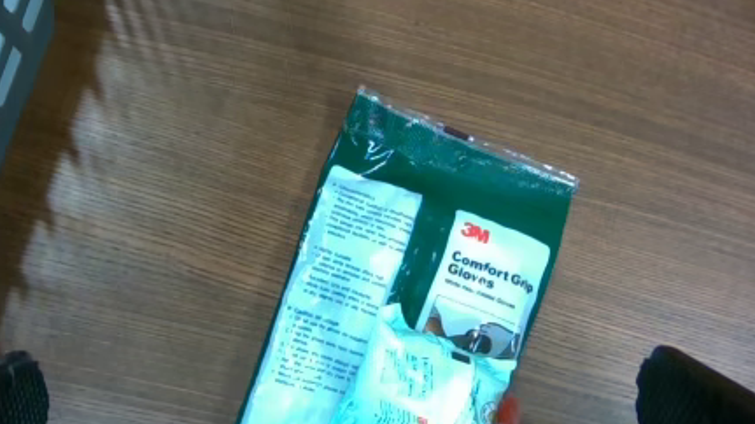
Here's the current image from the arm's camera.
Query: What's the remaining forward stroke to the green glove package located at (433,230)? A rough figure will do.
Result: 19 cm
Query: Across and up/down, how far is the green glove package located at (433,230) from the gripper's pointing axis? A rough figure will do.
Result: 5 cm right and 8 cm down
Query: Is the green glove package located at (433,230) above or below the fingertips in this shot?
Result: above
